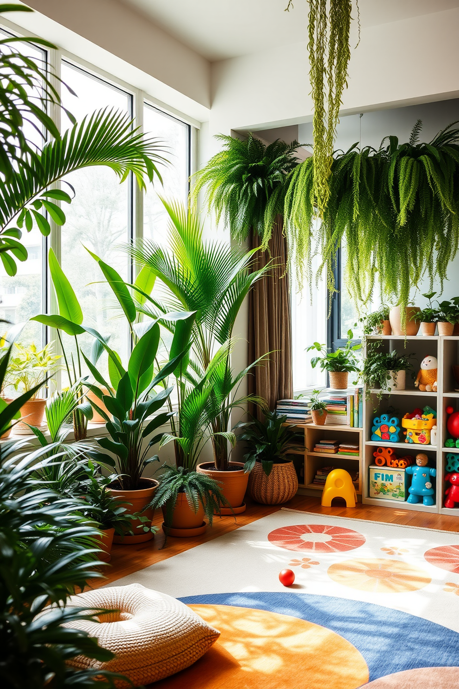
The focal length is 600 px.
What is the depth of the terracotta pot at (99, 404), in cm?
341.8
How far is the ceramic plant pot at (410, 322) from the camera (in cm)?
379.9
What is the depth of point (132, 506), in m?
3.107
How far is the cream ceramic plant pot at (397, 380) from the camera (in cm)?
381.8
